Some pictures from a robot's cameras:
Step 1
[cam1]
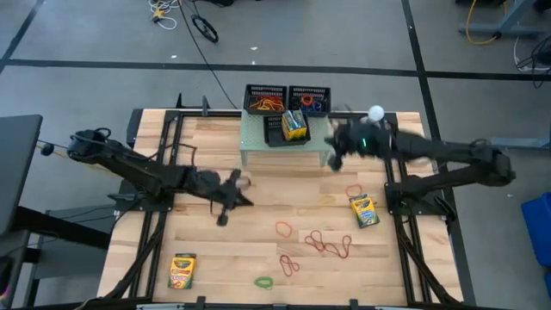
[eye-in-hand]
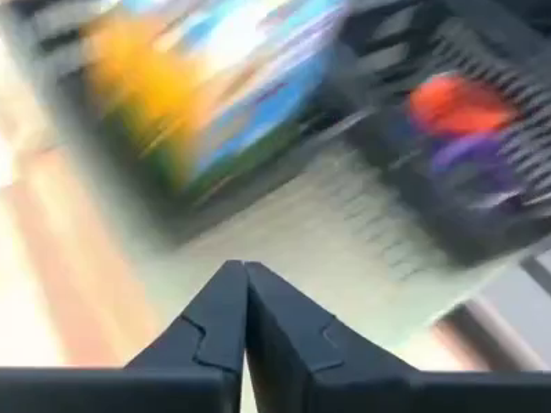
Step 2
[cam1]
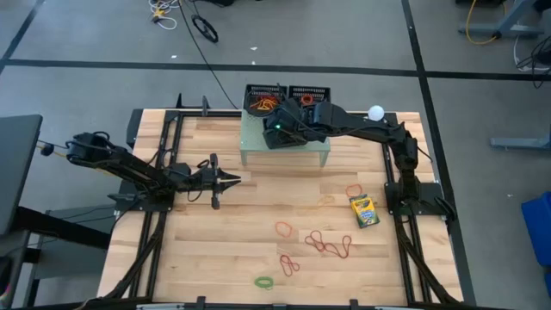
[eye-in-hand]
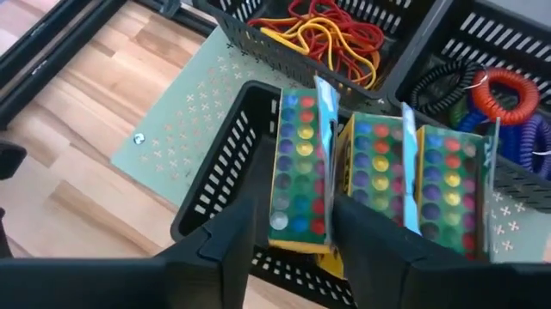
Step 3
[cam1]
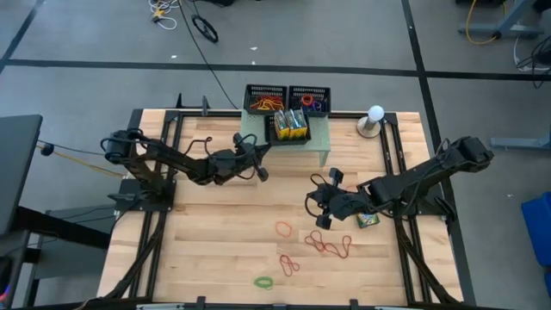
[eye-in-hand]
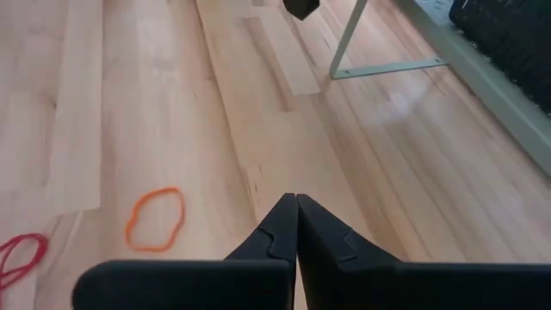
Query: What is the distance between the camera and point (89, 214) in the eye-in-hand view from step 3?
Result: It's 10.1 inches away.
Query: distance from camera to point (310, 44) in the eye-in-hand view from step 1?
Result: Around 6.4 inches.
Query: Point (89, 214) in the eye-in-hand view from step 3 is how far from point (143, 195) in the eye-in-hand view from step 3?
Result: ~1.9 inches
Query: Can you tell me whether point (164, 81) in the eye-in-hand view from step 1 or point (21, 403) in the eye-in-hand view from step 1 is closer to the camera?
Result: point (21, 403) in the eye-in-hand view from step 1
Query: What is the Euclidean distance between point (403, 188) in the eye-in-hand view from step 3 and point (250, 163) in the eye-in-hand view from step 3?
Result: Straight line: 7.0 inches.
